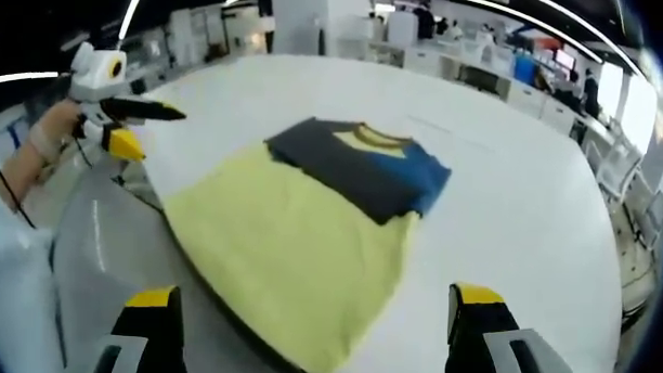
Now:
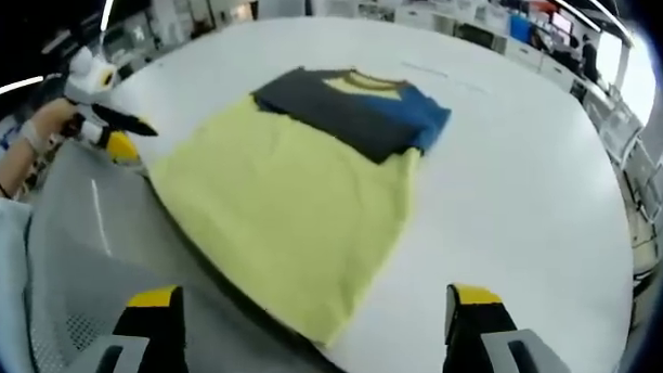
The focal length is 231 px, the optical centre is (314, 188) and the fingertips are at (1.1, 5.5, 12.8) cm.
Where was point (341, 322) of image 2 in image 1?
[339, 362]
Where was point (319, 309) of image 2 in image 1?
[319, 350]
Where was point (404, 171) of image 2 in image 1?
[403, 234]
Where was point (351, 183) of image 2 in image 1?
[354, 242]
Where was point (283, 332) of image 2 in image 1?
[284, 365]
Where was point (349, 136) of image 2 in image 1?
[355, 195]
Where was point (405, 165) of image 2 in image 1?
[404, 227]
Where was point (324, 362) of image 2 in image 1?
out of view
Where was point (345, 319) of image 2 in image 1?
[342, 360]
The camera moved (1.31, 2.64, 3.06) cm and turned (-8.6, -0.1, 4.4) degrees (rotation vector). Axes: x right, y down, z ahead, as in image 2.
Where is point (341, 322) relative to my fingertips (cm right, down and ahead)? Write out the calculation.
Match in image 1: (339, 362)
Lens distortion: too large to triangulate
Estimated depth ≈ 15.7 cm
Right of the camera ≈ 2.1 cm
Down from the camera ≈ 10.5 cm
Offset = (right, down, depth) - fingertips = (2.1, 10.5, 15.7) - (1.1, 5.5, 12.8) = (1.0, 5.0, 2.9) cm
Would the fingertips close on that exact spot? no
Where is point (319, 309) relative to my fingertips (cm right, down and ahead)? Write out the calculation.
Match in image 1: (319, 350)
Lens distortion: too large to triangulate
Estimated depth ≈ 16.9 cm
Right of the camera ≈ 0.4 cm
Down from the camera ≈ 9.8 cm
Offset = (right, down, depth) - fingertips = (0.4, 9.8, 16.9) - (1.1, 5.5, 12.8) = (-0.7, 4.3, 4.1) cm
Would the fingertips close on that exact spot? no
